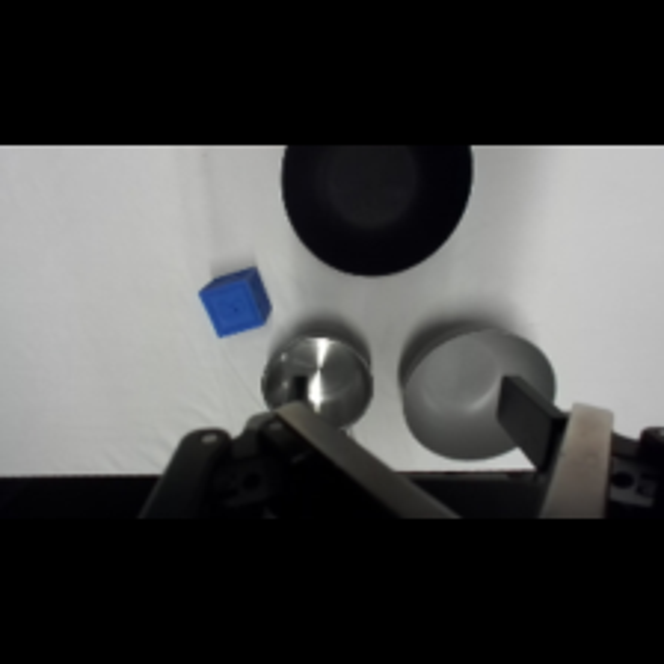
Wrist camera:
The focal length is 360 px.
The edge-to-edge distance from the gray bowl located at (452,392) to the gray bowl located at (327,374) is 35 millimeters.
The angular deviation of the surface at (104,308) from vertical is 90 degrees.
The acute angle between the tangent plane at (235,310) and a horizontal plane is 2 degrees.
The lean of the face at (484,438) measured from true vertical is 30 degrees.
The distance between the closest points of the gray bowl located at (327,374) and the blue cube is 56 millimeters.
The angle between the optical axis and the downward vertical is 21 degrees.
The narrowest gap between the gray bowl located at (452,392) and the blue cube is 174 millimeters.
